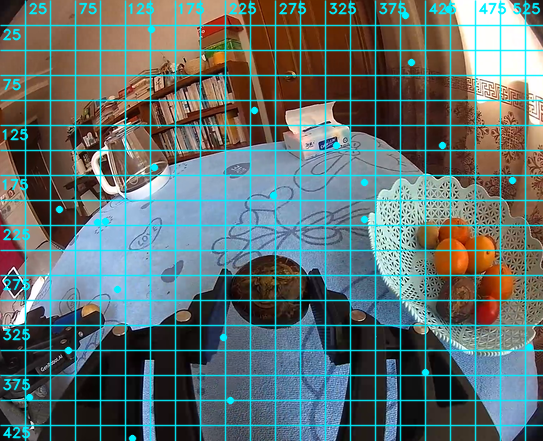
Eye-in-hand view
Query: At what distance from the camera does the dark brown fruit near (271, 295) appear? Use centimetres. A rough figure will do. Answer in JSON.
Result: {"value_cm": 10}
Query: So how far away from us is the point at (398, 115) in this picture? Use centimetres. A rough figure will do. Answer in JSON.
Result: {"value_cm": 83}
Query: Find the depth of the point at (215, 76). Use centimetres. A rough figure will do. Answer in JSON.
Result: {"value_cm": 108}
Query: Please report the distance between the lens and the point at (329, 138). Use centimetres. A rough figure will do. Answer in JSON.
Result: {"value_cm": 43}
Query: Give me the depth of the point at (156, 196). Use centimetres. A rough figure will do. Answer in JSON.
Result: {"value_cm": 45}
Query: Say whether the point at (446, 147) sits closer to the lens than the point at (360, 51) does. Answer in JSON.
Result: {"value": true}
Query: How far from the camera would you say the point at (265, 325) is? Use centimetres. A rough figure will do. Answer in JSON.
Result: {"value_cm": 10}
